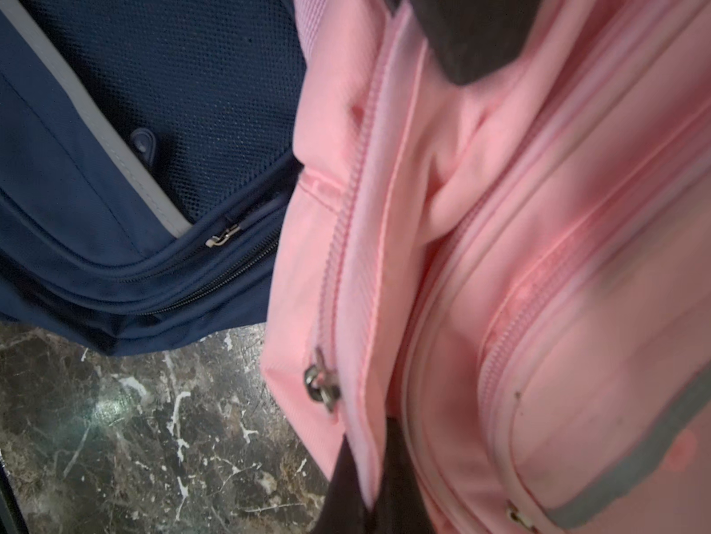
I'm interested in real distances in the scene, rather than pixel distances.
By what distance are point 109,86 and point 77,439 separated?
0.721ft

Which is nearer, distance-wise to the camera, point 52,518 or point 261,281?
point 261,281

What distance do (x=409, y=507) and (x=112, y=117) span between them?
191 mm

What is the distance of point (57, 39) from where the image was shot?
147 mm

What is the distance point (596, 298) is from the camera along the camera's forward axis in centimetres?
7.0

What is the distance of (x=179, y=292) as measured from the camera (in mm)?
160

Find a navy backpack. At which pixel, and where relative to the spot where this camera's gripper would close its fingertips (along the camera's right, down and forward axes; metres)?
(86, 184), offset (-0.133, -0.087, 0.054)

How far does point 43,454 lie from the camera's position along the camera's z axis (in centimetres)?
22.6

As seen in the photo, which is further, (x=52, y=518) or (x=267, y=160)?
(x=52, y=518)

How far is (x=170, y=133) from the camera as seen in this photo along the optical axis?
0.490ft

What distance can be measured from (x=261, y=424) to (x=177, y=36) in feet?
0.67

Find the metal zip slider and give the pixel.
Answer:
(320, 382)

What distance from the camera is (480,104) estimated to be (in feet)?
0.20

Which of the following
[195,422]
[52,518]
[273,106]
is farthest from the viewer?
[52,518]

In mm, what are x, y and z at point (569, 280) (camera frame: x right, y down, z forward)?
(53, 3, 71)

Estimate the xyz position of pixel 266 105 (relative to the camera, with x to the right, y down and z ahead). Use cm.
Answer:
(-4.0, -6.9, 13.9)

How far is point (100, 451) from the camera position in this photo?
0.720 ft

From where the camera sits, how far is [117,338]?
17.9cm

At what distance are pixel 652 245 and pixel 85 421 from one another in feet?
1.04
